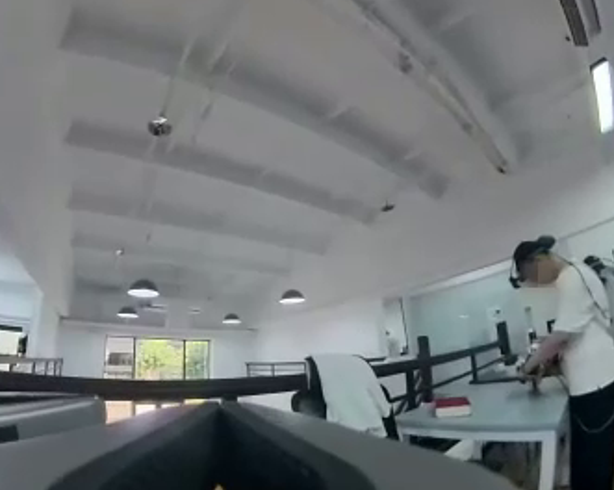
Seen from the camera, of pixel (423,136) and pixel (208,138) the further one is pixel (423,136).
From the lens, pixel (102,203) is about 3.84 m away.
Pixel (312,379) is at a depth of 1.12 m.
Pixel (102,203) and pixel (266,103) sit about 3.24 m from each other.
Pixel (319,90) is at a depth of 2.89 m.
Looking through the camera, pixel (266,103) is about 2.80 m away.
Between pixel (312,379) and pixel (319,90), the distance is 2.83 m.
